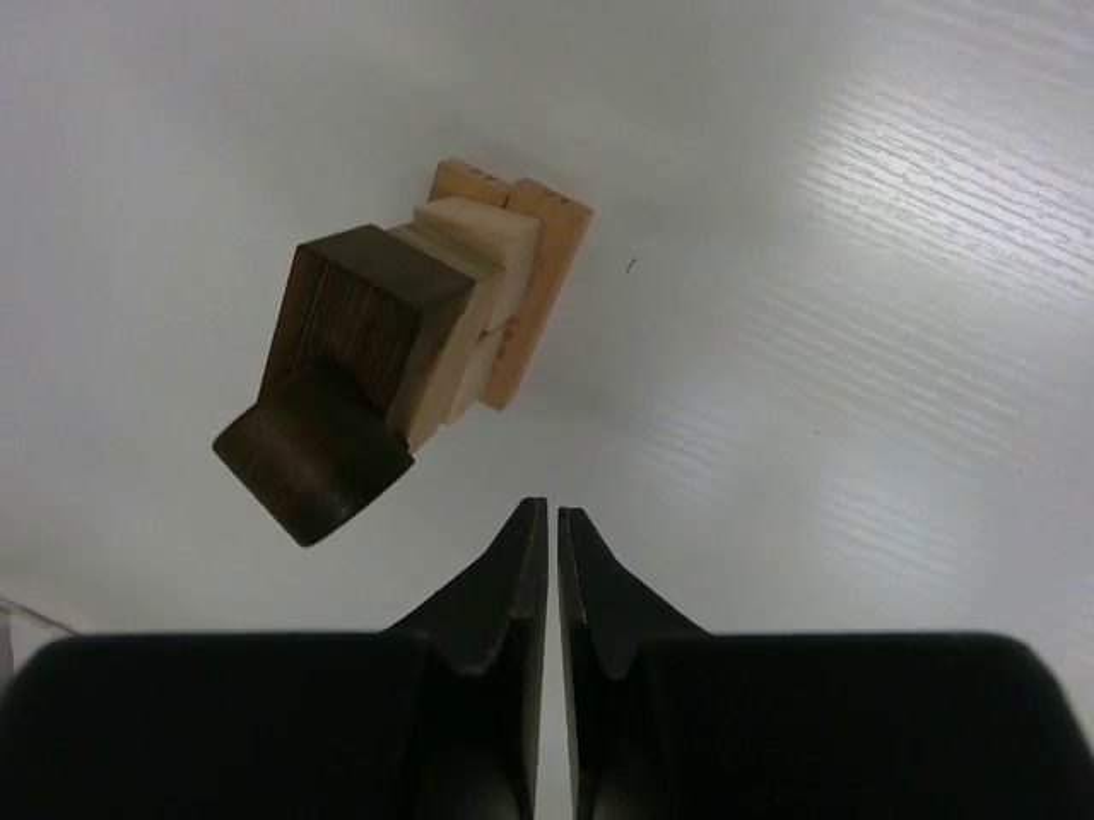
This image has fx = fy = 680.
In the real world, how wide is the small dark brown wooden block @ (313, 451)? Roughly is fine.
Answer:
Looks like 0.03m.
